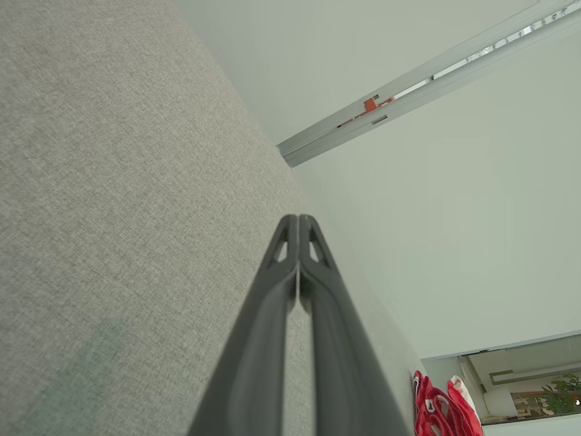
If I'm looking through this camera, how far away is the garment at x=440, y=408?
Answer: 47.3cm
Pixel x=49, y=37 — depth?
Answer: 17.0cm
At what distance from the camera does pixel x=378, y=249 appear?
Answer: 86.7cm
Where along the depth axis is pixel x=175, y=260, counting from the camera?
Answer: 19.1cm
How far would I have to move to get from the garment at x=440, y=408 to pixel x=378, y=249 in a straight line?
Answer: 44.9cm
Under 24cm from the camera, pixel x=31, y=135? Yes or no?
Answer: yes
